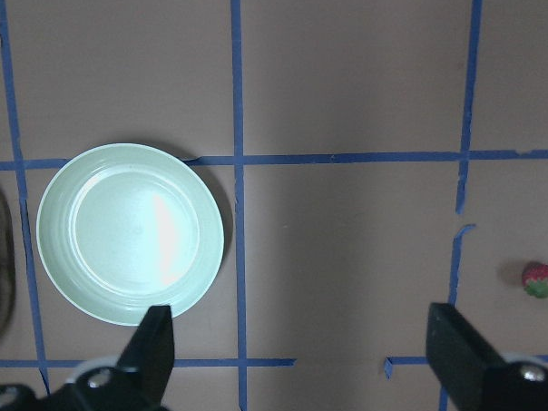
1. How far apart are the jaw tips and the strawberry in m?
Roughly 0.400 metres.
